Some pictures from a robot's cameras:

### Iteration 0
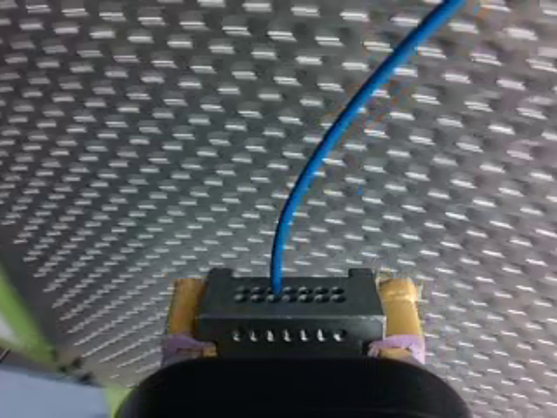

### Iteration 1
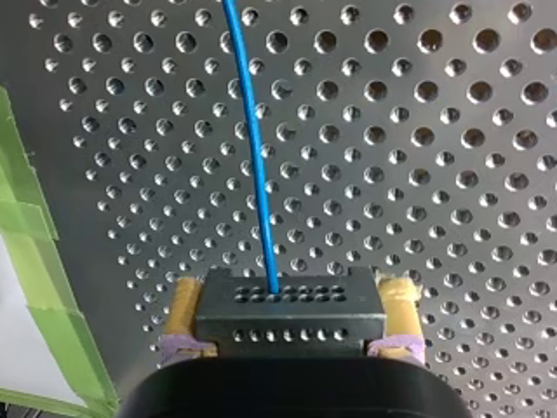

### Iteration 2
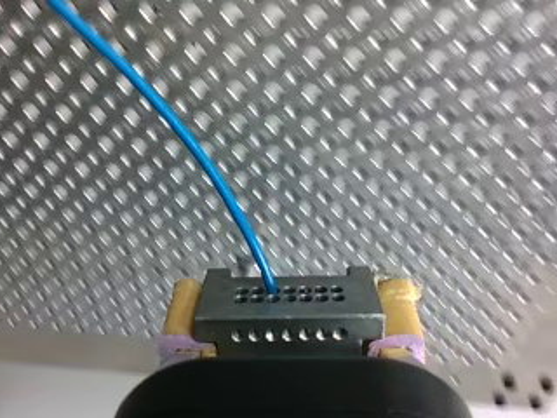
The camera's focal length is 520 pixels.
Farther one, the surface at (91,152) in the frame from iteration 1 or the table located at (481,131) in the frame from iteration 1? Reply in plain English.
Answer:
The surface at (91,152) in the frame from iteration 1, by depth.
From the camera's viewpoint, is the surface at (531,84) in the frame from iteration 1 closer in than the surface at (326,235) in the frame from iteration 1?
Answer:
yes
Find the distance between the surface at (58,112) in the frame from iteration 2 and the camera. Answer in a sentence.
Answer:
It's about 12in away.
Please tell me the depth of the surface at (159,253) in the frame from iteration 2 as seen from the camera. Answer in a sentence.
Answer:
It's about 15in away.
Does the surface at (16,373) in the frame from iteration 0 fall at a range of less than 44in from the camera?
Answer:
yes
